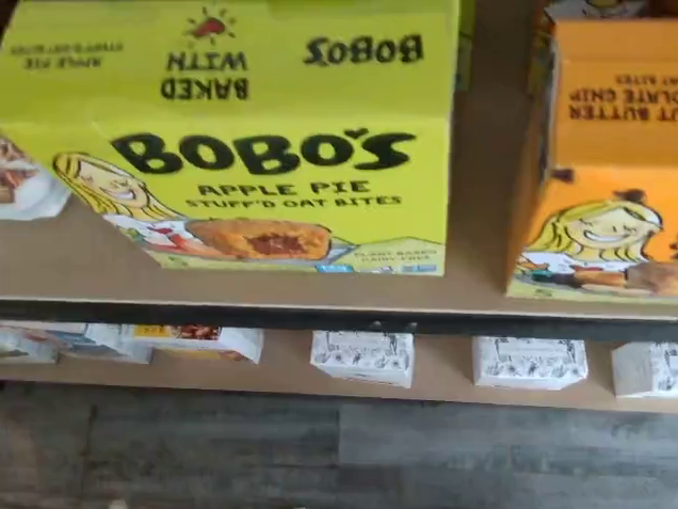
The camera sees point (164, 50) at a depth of 21.3 cm.
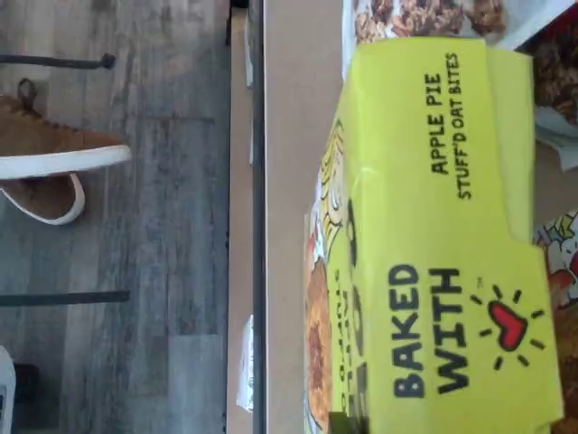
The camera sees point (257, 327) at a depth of 30.3 cm.
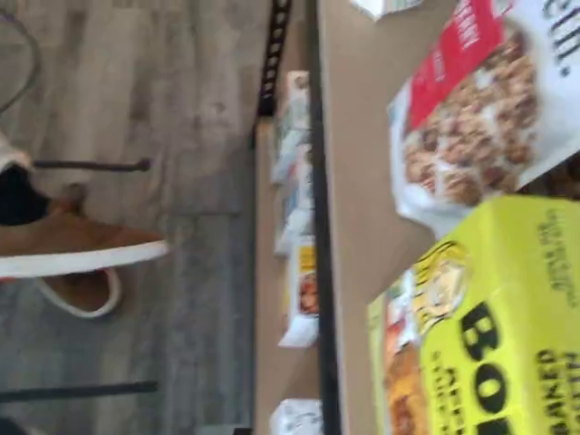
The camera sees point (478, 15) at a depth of 31.9 cm.
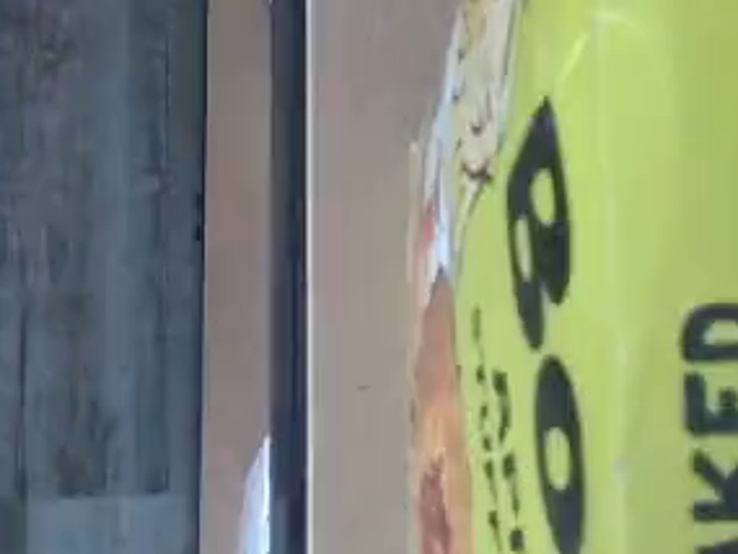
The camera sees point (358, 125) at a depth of 28.4 cm.
